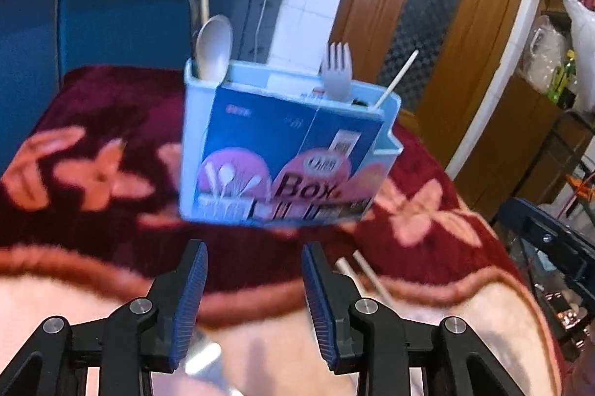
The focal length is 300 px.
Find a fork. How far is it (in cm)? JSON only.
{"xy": [335, 66], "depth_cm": 24.7}
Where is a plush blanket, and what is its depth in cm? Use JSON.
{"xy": [77, 231], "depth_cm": 20.3}
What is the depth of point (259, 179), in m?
0.223
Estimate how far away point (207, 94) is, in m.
0.182
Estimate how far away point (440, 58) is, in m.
1.220
